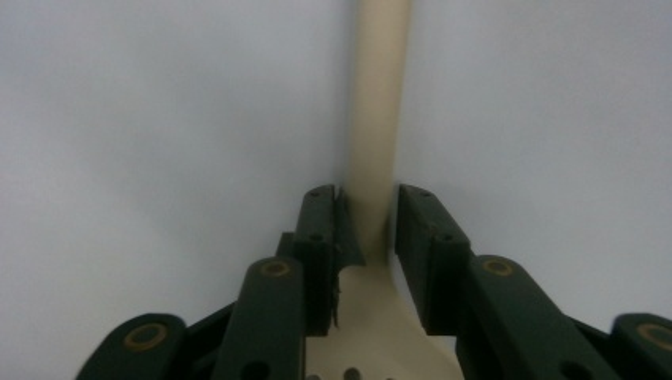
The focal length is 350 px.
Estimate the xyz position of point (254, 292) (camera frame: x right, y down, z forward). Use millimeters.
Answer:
(-15, 18, 62)

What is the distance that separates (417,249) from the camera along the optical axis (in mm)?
81

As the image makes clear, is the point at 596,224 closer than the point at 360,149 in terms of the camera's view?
No

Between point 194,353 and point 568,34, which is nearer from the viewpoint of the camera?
point 194,353

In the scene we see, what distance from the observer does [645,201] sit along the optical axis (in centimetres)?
11.7

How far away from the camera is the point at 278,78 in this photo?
0.350 ft

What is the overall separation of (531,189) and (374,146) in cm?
6.3

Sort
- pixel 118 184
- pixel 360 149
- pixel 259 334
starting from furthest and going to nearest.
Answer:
pixel 118 184 → pixel 360 149 → pixel 259 334

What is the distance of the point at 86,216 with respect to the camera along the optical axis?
12.0 centimetres

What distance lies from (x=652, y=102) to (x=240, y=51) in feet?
0.43

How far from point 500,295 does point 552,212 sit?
0.244 feet

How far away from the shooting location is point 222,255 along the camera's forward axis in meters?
0.12

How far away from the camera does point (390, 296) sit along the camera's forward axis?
4.23 inches

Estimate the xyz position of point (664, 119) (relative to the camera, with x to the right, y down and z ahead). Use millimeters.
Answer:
(106, -23, 109)

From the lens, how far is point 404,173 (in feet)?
0.35

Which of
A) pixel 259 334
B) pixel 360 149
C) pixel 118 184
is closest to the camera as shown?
pixel 259 334

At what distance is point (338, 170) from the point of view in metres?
0.10

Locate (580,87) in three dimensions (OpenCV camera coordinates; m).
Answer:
(0.077, -0.033, 0.107)

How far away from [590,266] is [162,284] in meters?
0.15

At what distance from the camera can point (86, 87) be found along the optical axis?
109 millimetres

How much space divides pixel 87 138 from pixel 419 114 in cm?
10.9

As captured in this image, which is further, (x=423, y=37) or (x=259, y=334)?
(x=423, y=37)

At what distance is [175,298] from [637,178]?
0.17 m
